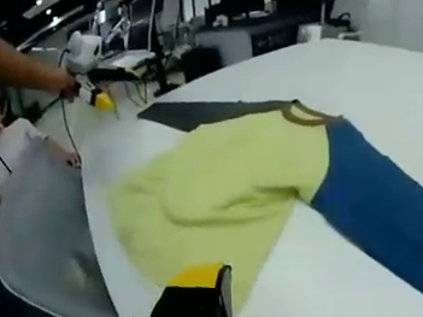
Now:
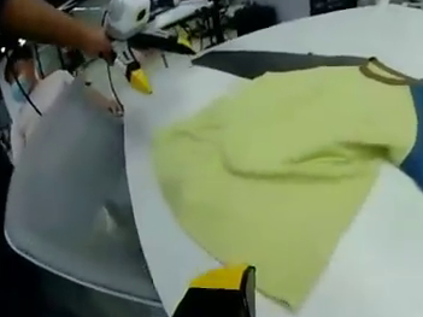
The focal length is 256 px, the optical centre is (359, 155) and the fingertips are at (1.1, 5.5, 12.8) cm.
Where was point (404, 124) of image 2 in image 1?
[316, 164]
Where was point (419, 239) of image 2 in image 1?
[328, 267]
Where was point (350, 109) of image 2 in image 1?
[270, 154]
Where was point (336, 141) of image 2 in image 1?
[255, 186]
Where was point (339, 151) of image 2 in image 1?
[255, 195]
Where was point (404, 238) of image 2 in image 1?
[314, 267]
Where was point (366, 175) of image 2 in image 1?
[280, 215]
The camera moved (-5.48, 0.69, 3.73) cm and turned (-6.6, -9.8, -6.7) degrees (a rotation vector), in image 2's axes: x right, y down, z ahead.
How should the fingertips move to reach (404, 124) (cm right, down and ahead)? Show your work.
Same point in image 1: (316, 164)
Lens distortion: small
Corrected for the turn = (316, 164) rotated by (6.6, 9.8, 6.7) degrees = (361, 132)
Disparity in x = 361 - 404 = -43 px
Pixels from centre = 361 - 359 = 2 px
Depth = (focal length * move right - pixels from centre * move ahead) / disparity = (256 * (-5.48) - 2 * 3.73) / (-43) = (-1402.88 - 7.46) / (-43) = -1410.34 / (-43) = 32.8 cm
Right of the camera = (x - centre x) * depth / focal length = (404 - 359) * 32.8 / 256 = 5.8 cm
Down from the camera = (y - centre y) * depth / focal length = (124 - 155) * 32.8 / 256 = -4.0 cm
Offset = (right, down, depth) - fingertips = (5.8, -4.0, 32.8) - (1.1, 5.5, 12.8) = (4.7, -9.5, 20.0) cm
Between the fingers? no
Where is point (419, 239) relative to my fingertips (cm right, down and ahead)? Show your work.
Same point in image 1: (328, 267)
Lens distortion: too large to triangulate
Depth: about 21.4 cm
Right of the camera: about 5.4 cm
Down from the camera: about 7.4 cm
Offset = (right, down, depth) - fingertips = (5.4, 7.4, 21.4) - (1.1, 5.5, 12.8) = (4.3, 1.9, 8.6) cm
Between the fingers? no
